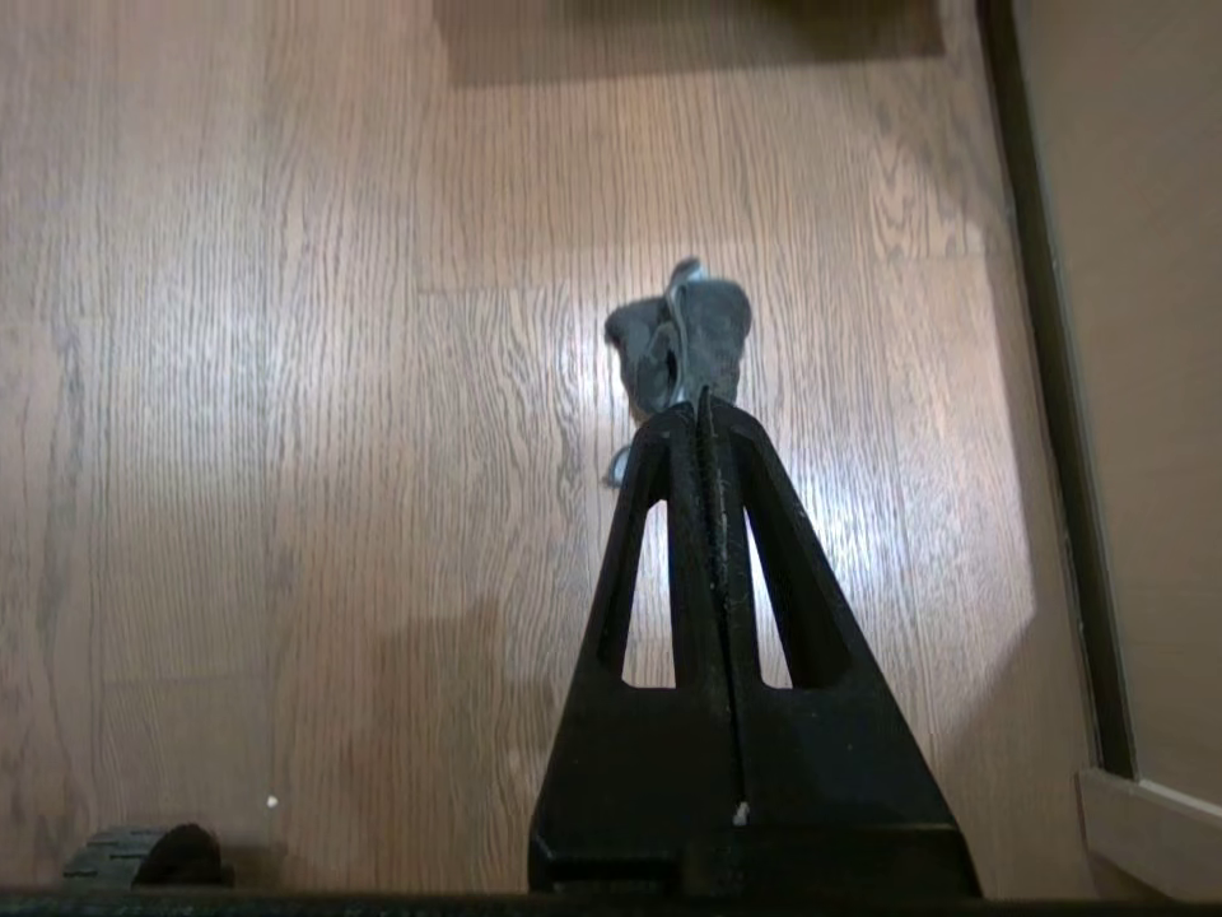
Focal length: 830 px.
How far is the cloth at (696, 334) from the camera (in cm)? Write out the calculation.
Physical size ~ 11.1 cm
Edge pixels: (620, 362), (752, 315)
Apparent size = sqrt((752 - 620)**2 + (362 - 315)**2) = 140 px
Distance = focal length * physical size / apparent size = 830 * 11.1 / 140 = 65.8 cm
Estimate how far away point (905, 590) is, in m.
0.635
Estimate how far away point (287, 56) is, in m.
0.718
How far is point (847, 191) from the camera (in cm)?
70.1
